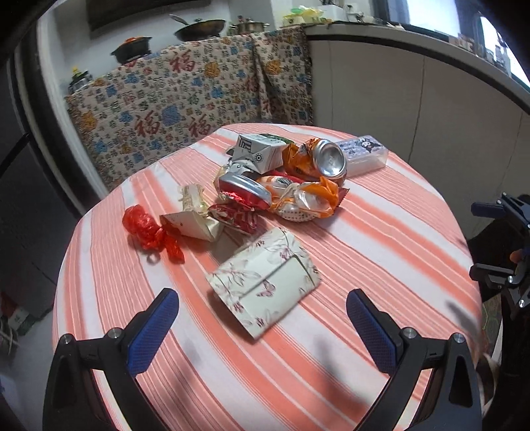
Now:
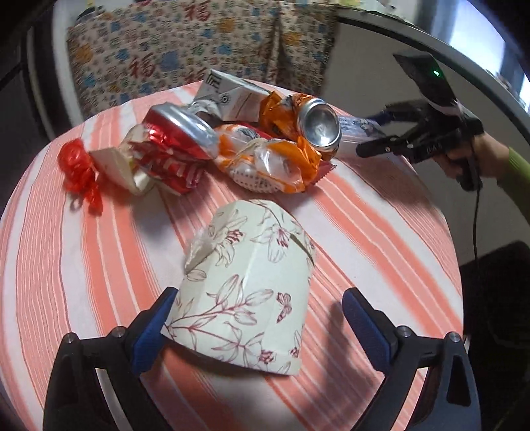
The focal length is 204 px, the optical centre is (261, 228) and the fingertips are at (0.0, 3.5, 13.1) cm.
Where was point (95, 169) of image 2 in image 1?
[166, 227]
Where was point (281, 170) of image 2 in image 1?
[315, 203]
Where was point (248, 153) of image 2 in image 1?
[288, 196]
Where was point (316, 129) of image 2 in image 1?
[328, 162]
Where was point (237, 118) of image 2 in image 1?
[269, 169]
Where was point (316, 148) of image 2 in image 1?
[332, 179]
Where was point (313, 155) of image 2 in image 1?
[333, 188]
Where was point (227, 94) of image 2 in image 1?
[259, 154]
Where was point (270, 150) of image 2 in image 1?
[304, 191]
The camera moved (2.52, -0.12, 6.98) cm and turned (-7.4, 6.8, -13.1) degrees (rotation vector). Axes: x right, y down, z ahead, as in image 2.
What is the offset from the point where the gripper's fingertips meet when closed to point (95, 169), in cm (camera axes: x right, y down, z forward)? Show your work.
Match in image 1: (166, 227)
Lens distortion: too large to triangulate
Depth ≈ 14.5 cm
Right of the camera ≈ -16.4 cm
Down from the camera ≈ -5.8 cm
From the fingertips = (right, down, depth) - fingertips = (-16.4, -5.8, 14.5) - (0.0, 3.5, 13.1) = (-16.4, -9.3, 1.4) cm
Between the fingers? no
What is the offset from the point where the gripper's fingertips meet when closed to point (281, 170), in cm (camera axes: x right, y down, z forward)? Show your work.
Match in image 1: (315, 203)
Lens distortion: too large to triangulate
Depth ≈ 13.7 cm
Right of the camera = (x - centre x) * depth / focal length = (281 - 261) * 13.7 / 204 = 1.3 cm
Down from the camera = (y - centre y) * depth / focal length = (170 - 228) * 13.7 / 204 = -3.9 cm
From the fingertips = (right, down, depth) - fingertips = (1.3, -3.9, 13.7) - (0.0, 3.5, 13.1) = (1.3, -7.4, 0.6) cm
Between the fingers? no
